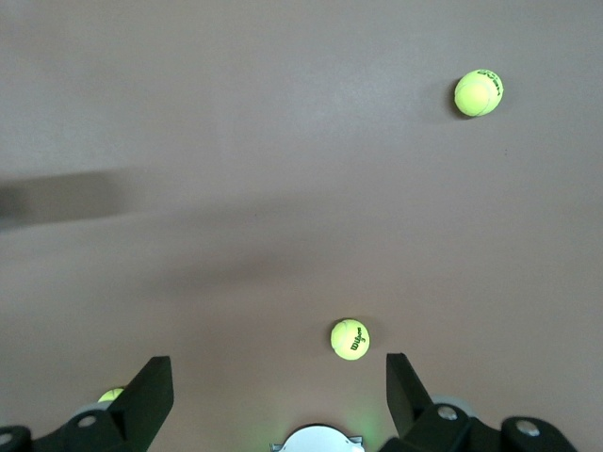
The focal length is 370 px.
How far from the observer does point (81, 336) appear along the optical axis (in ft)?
2.258

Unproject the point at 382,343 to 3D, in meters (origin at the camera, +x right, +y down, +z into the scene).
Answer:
(0.147, 0.218, 0.684)

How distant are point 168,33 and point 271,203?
308mm

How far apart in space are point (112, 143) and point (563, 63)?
28.62 inches

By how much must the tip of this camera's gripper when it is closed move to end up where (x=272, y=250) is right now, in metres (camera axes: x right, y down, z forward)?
(-0.044, -0.020, 0.477)

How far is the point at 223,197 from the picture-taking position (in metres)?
0.619

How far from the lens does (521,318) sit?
667 millimetres

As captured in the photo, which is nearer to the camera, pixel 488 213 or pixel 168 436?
pixel 488 213

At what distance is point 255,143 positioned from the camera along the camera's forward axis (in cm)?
59.5

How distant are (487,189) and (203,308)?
540 mm

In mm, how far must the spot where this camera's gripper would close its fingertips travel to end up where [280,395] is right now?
615

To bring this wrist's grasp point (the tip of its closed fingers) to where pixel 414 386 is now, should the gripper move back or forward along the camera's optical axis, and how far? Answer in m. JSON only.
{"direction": "back", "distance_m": 0.043}

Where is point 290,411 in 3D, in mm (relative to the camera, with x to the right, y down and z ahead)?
(-26, 369, 725)

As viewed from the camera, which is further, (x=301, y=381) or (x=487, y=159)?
(x=301, y=381)

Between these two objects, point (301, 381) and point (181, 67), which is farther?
point (301, 381)

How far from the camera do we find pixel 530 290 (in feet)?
2.142

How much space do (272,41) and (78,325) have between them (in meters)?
0.616

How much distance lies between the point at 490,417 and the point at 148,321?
2.278 ft

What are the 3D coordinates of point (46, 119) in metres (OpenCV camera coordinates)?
(-0.420, -0.177, 0.590)

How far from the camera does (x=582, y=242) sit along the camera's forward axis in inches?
24.74

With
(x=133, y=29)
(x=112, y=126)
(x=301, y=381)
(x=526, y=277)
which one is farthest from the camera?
(x=301, y=381)

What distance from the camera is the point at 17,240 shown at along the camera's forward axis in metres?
0.642

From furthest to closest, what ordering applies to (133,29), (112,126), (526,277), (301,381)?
1. (301,381)
2. (526,277)
3. (112,126)
4. (133,29)

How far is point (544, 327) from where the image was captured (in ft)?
2.199

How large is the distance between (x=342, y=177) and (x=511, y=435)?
0.532 meters

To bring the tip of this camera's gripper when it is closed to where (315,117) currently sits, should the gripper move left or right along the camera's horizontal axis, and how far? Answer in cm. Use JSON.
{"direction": "right", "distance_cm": 2.9}

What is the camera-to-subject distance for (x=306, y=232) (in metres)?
0.632
